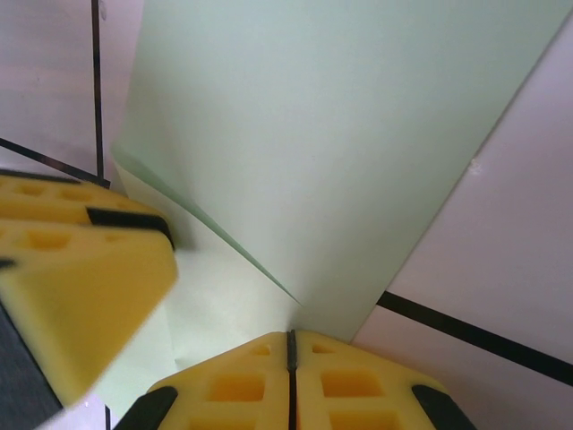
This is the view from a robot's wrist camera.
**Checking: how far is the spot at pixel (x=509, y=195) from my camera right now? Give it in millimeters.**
61 mm

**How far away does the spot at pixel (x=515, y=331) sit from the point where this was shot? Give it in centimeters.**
6.5 cm

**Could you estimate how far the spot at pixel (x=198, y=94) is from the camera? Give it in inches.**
3.7 in

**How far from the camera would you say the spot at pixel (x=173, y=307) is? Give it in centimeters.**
12.1 cm

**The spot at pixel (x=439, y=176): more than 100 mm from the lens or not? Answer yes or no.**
No

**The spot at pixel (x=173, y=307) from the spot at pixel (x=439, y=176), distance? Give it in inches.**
3.7 in

